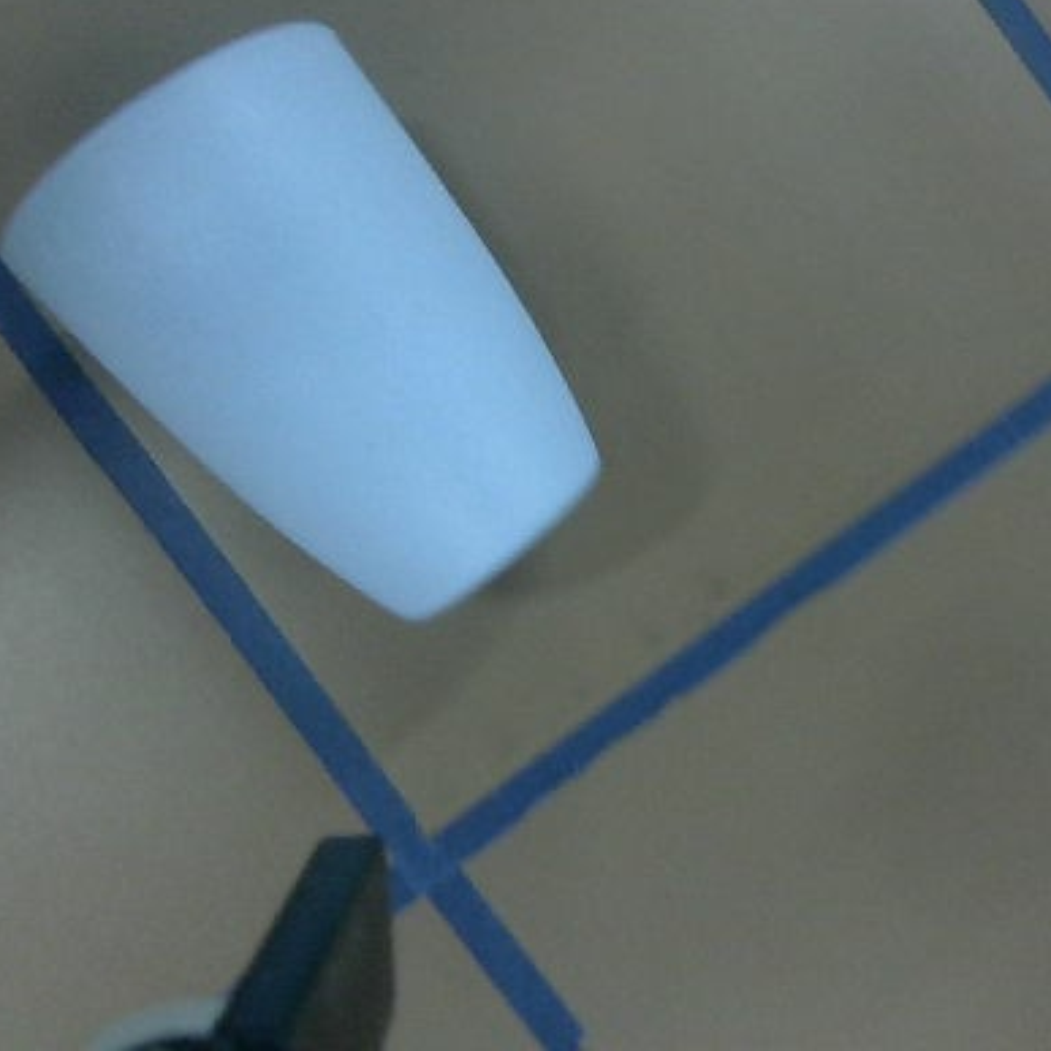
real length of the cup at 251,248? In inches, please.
4.2 inches
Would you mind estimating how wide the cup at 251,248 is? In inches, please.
2.8 inches
